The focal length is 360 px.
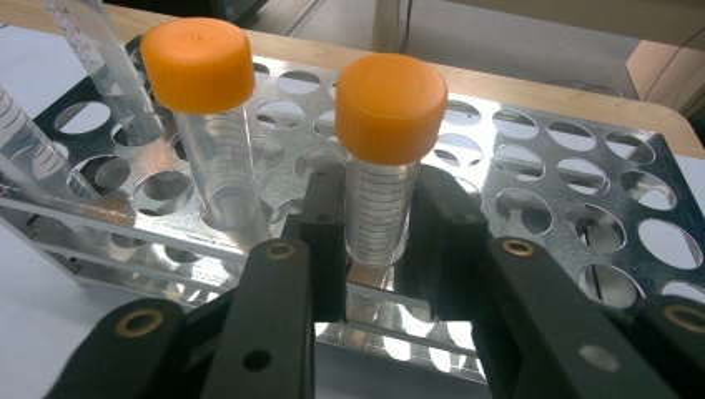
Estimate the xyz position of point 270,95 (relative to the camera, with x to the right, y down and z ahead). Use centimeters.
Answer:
(-3.4, -4.3, 14.9)

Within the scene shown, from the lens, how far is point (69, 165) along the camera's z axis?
0.395 ft

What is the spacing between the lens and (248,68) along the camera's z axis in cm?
7.4

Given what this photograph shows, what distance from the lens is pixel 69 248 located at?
135 millimetres

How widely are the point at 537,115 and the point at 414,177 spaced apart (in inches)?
4.16

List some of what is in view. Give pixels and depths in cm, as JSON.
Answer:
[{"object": "orange-capped tube", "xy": [383, 175], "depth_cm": 7.1}, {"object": "shiny perforated metal rack", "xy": [532, 167], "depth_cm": 13.6}]

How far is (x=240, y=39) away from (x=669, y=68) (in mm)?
1633

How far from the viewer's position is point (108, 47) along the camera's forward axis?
5.13 inches

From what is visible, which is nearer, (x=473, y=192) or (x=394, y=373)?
(x=473, y=192)

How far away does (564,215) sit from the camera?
11.9cm

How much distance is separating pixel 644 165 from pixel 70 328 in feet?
0.810

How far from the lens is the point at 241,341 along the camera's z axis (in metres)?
0.050

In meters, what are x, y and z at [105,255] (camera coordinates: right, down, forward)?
(-0.092, 0.021, 0.134)

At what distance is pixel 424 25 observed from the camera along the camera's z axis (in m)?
1.872

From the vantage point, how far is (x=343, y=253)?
0.077 metres

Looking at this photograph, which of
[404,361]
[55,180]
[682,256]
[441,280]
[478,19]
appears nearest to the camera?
[441,280]

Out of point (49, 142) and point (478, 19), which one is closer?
point (49, 142)

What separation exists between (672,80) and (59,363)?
170.3cm
